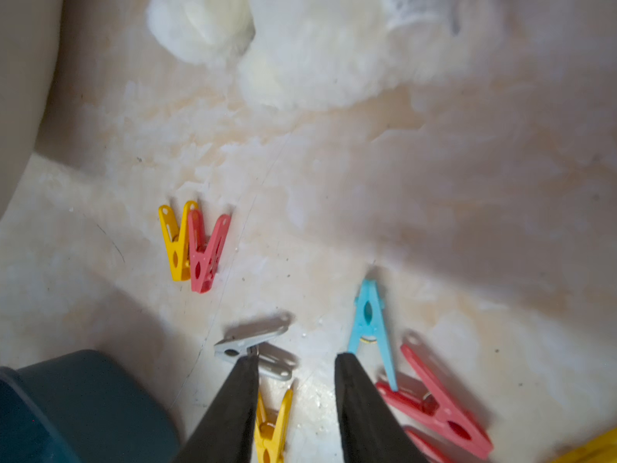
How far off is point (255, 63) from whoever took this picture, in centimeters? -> That's 14.8 cm.
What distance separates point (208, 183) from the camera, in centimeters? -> That's 19.1 cm.
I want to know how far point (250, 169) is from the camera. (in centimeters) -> About 18.1 cm from the camera.
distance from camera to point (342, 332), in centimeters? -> About 16.3 cm from the camera.
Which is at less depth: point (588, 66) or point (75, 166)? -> Point (588, 66) is closer.
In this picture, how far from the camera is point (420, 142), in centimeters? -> Its depth is about 15.0 cm.
